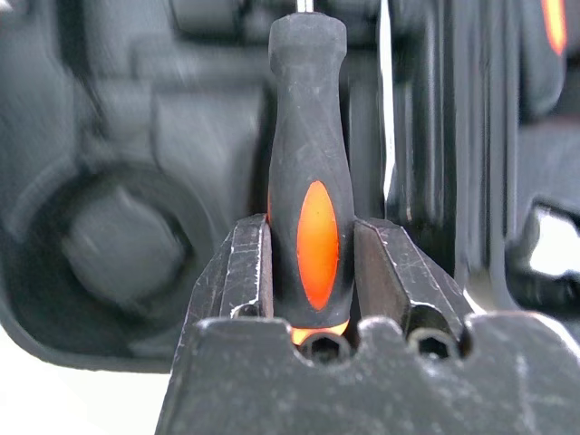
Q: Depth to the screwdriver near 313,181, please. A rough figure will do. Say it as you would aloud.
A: eight centimetres
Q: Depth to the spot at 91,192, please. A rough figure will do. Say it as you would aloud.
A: eleven centimetres
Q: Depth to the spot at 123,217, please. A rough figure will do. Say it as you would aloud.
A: eleven centimetres
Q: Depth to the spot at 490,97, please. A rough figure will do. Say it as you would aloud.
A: eleven centimetres
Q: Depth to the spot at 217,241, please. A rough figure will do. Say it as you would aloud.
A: eleven centimetres
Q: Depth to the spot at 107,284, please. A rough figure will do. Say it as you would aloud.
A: eleven centimetres
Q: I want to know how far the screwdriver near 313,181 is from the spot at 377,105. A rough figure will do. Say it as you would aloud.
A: five centimetres
